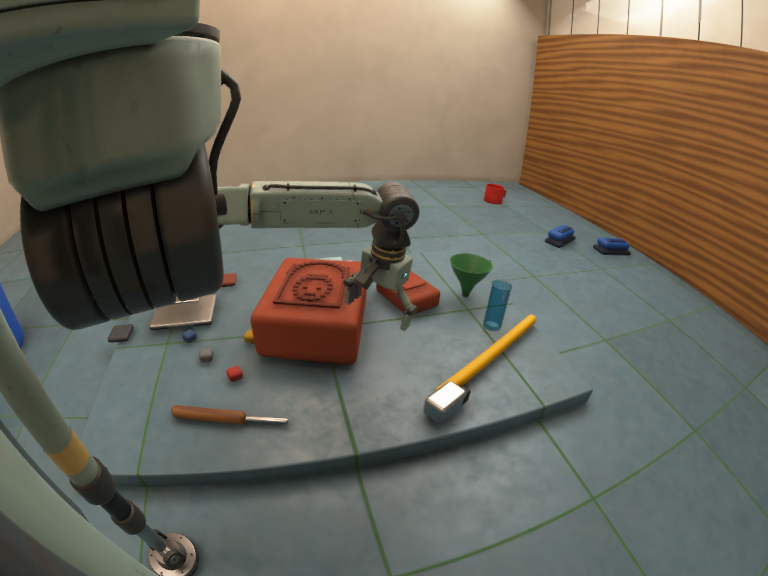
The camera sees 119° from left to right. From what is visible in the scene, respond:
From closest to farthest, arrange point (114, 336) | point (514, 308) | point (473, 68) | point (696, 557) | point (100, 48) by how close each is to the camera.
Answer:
1. point (100, 48)
2. point (696, 557)
3. point (114, 336)
4. point (514, 308)
5. point (473, 68)

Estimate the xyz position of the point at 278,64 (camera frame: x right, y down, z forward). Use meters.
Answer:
(-0.691, -1.463, 2.049)

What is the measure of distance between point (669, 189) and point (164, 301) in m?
2.256

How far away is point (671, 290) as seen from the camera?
144.5cm

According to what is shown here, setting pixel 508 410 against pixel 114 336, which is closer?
pixel 508 410

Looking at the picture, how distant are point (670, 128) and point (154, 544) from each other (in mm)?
2541

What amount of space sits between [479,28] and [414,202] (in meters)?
2.522

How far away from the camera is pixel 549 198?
8.534ft

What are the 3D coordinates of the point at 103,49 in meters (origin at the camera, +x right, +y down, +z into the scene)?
(-0.107, -0.091, 0.091)

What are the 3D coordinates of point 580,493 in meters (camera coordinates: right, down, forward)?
(0.417, 0.436, 0.624)

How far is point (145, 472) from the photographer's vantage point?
55.9cm

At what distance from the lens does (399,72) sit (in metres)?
2.288

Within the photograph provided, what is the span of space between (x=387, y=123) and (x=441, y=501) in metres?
2.428

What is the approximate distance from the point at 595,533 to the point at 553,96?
2766mm

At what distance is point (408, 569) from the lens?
0.506m

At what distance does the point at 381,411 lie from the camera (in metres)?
0.770

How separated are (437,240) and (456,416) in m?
1.093

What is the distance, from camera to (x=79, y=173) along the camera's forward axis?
11.1 cm

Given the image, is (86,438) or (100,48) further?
(86,438)

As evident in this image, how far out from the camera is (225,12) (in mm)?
1756

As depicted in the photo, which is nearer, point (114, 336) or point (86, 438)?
point (86, 438)

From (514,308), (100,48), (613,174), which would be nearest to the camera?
(100,48)

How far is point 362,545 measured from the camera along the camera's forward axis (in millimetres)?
545
